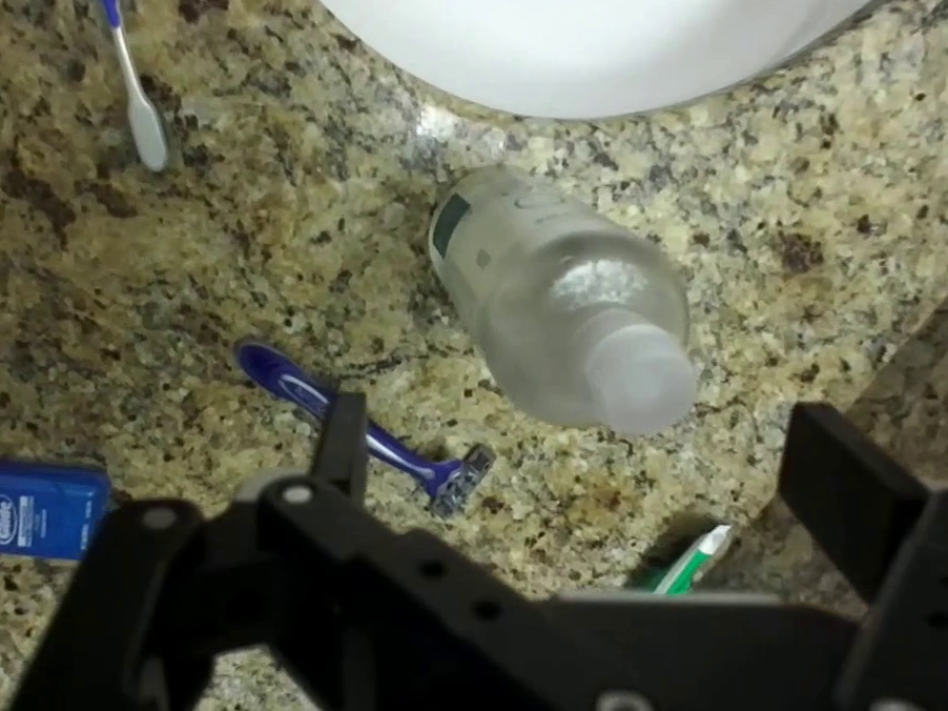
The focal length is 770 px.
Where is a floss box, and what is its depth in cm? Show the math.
Pixel: (40, 510)
Endpoints: (36, 557), (44, 464)
Apparent size = sqrt((44 - 36)**2 + (557 - 464)**2) = 93 px
Real size ~ 4.1 cm
Depth = focal length * real size / apparent size = 770 * 4.1 / 93 = 33.9 cm
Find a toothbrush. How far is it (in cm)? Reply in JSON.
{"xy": [131, 90], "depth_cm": 27.0}
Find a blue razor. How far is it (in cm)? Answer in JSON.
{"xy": [393, 452], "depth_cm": 33.2}
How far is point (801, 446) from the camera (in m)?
0.154
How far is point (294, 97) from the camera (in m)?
0.294
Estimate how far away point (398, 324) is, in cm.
33.2
